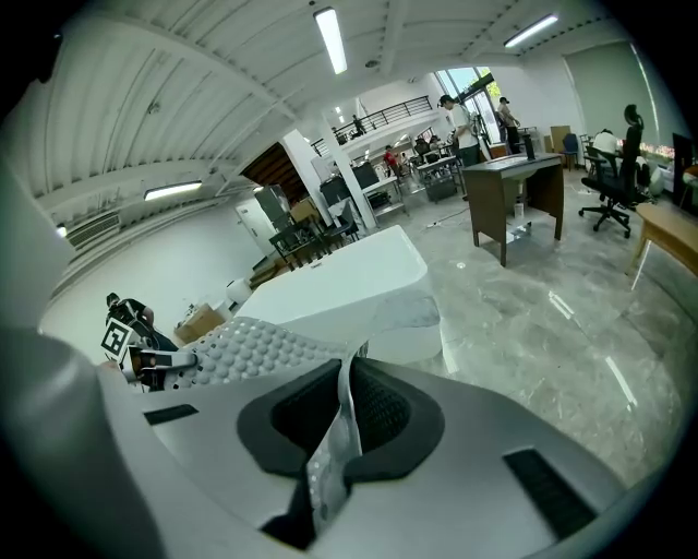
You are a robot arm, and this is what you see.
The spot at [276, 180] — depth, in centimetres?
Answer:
approximately 382.8 cm
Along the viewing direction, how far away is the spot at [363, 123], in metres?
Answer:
approximately 4.139 m
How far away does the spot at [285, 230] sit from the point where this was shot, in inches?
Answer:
approximately 129.5 in
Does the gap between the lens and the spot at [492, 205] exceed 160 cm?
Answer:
no
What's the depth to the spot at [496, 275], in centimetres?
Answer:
approximately 101.5 cm
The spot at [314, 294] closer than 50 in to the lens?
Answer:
yes
